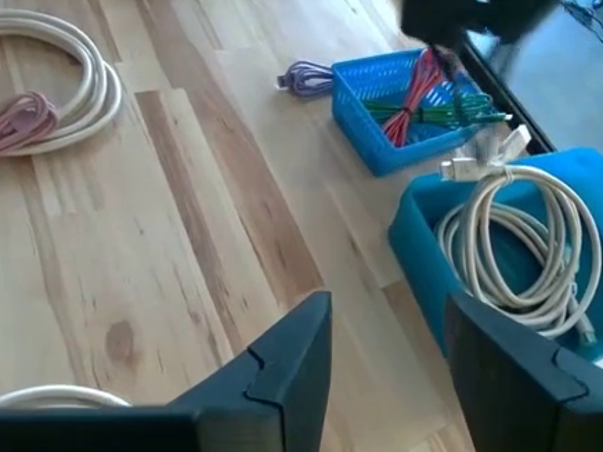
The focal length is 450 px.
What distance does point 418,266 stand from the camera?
1.174 feet

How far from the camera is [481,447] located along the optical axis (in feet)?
0.26

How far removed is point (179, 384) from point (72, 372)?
6.4 centimetres

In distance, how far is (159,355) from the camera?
0.31m

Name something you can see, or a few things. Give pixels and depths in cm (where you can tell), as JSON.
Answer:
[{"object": "purple cable", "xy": [304, 76]}, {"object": "small blue basket", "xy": [405, 114], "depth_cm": 44.4}]

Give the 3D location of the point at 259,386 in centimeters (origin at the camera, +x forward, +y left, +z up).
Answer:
(6.3, 0.6, -2.2)

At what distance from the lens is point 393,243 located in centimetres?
39.3

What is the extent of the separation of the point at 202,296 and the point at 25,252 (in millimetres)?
121

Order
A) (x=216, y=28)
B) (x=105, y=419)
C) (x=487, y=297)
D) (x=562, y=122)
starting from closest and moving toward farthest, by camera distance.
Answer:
(x=105, y=419) → (x=487, y=297) → (x=216, y=28) → (x=562, y=122)

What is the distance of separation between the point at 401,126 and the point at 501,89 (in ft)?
0.64

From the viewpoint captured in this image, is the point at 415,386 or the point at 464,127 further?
the point at 464,127

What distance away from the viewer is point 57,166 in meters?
0.37

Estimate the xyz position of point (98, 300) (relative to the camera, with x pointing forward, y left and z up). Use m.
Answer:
(0.321, 0.136, -0.051)

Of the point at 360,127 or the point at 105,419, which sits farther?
the point at 360,127

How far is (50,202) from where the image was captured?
35.0 centimetres

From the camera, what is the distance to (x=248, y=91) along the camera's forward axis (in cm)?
45.6

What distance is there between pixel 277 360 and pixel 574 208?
405 millimetres

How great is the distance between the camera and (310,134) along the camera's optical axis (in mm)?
446
